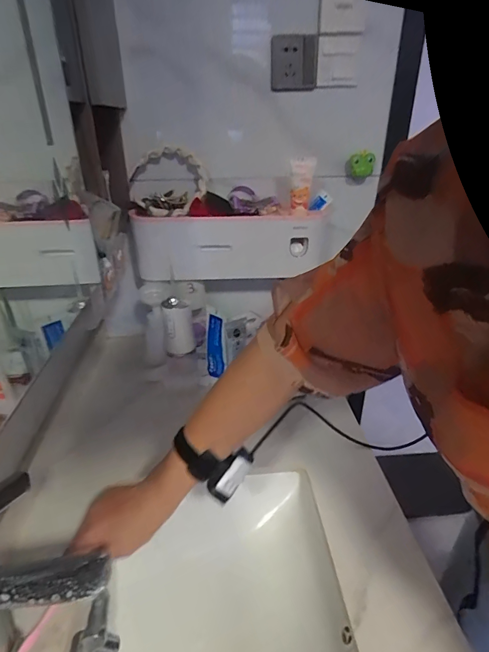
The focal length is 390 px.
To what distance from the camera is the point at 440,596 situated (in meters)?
0.447

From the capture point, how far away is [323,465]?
0.622m

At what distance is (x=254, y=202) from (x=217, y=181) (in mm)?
89

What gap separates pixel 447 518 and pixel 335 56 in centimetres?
156.0

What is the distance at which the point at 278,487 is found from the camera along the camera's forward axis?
61.8 cm

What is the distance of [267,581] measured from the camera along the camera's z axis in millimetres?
556

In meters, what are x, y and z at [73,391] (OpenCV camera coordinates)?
(-0.317, 0.122, 0.726)

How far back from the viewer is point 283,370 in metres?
0.422

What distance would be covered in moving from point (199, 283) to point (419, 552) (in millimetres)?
613

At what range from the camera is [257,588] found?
54.9cm

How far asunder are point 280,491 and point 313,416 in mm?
133

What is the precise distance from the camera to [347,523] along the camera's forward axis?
0.545m

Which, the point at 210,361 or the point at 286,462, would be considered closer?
the point at 286,462

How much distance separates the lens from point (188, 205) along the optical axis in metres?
0.811

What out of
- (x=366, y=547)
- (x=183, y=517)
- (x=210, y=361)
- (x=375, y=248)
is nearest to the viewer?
(x=375, y=248)

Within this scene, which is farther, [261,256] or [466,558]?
[261,256]

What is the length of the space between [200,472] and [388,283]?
31.1 cm

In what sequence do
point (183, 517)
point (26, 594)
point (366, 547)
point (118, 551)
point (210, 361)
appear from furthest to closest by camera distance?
point (210, 361) → point (183, 517) → point (366, 547) → point (118, 551) → point (26, 594)

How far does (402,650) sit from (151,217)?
76.2 cm

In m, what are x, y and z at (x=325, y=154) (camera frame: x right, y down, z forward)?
(0.173, -0.365, 0.829)

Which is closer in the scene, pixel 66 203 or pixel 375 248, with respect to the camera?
pixel 375 248

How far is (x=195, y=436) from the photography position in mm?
454

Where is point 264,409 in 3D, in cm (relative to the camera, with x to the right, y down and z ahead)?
(2.3, 9.4, 43.9)
